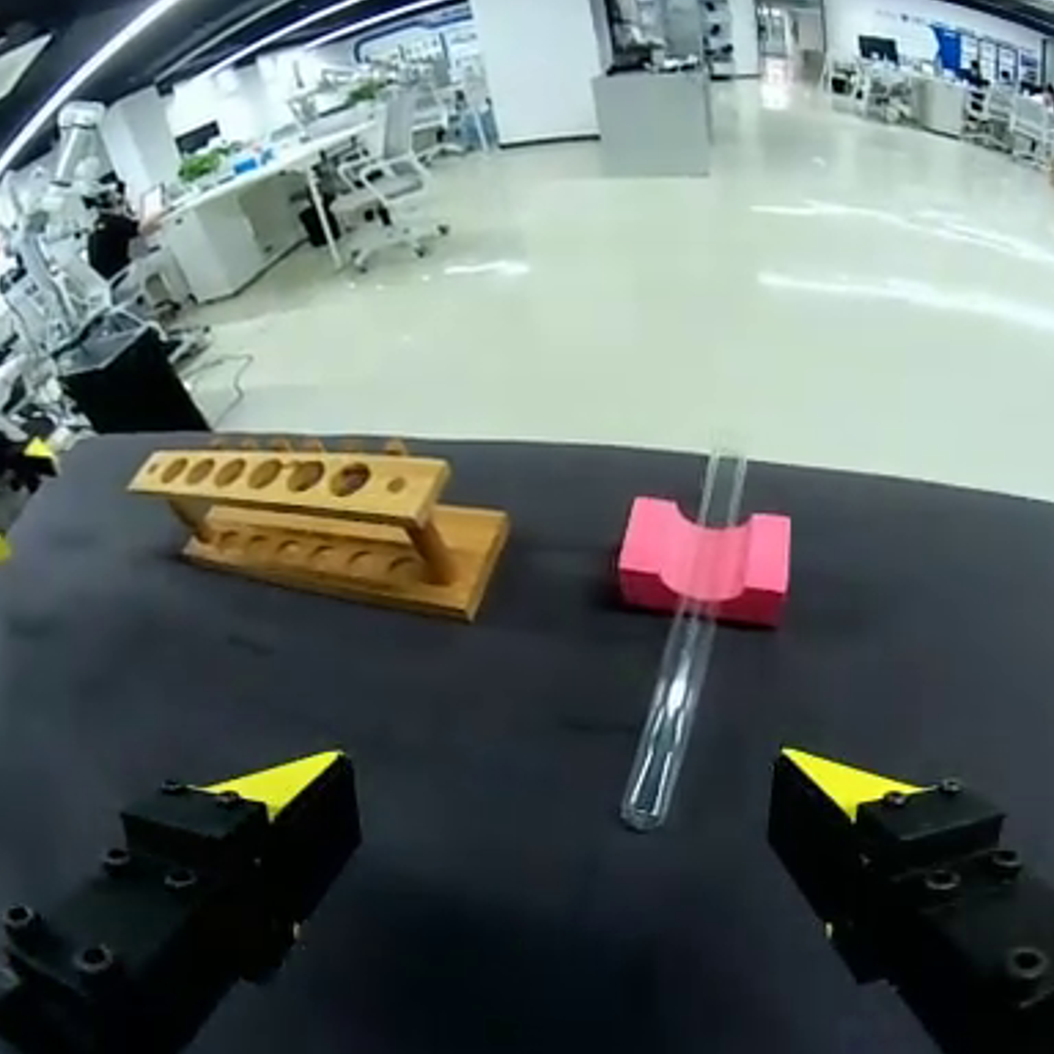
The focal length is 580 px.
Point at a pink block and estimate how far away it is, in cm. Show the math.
Position in the image: (734, 569)
Edge pixels: (622, 550), (788, 573)
Apparent size = √((788 − 622)² + (573 − 550)²) = 168 px
True size ≈ 7.8 cm
Depth = focal length × true size / apparent size = 580 × 7.8 / 168 = 26.9 cm
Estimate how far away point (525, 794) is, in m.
0.242
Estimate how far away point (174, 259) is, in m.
2.659
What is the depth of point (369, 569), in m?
0.319
